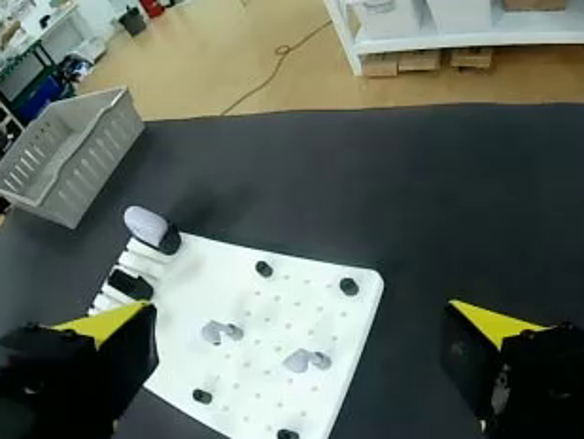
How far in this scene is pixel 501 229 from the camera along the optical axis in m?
0.277

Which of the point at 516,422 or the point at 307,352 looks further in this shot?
the point at 307,352

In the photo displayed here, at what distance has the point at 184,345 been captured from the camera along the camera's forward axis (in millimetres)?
332

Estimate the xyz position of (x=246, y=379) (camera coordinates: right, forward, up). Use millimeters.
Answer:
(-35, 290, -124)

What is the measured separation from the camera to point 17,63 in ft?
10.133

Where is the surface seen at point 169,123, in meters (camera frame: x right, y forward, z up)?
(-0.195, 0.597, 0.146)

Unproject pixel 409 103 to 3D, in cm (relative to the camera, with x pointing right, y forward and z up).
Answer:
(47.5, 152.6, 46.7)

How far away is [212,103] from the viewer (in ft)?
7.162

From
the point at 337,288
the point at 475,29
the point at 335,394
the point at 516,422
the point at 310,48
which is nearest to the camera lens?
the point at 516,422

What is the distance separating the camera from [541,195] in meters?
0.275

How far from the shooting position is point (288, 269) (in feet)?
1.102

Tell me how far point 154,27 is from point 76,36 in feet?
3.584

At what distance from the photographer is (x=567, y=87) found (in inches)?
47.37

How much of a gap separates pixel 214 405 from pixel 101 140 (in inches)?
17.30

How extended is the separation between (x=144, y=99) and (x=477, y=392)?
294.0 cm

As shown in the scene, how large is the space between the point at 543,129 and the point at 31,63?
455.6 centimetres

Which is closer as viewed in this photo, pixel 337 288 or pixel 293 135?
pixel 337 288

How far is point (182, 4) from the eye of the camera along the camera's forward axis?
12.820 ft

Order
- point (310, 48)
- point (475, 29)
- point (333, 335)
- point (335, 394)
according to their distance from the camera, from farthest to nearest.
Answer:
point (310, 48)
point (475, 29)
point (333, 335)
point (335, 394)

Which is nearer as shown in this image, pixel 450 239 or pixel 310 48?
pixel 450 239

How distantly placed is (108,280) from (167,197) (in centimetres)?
13.9

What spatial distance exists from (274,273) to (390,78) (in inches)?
61.17

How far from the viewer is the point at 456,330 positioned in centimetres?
9.6
